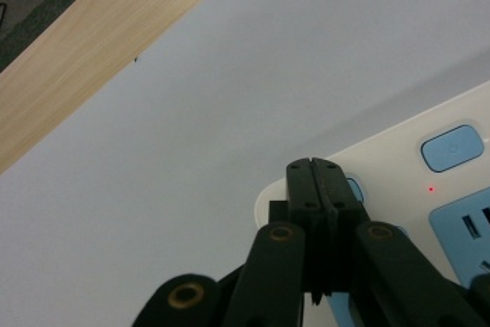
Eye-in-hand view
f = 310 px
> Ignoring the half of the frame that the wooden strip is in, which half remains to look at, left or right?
right
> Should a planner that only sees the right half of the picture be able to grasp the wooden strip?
no
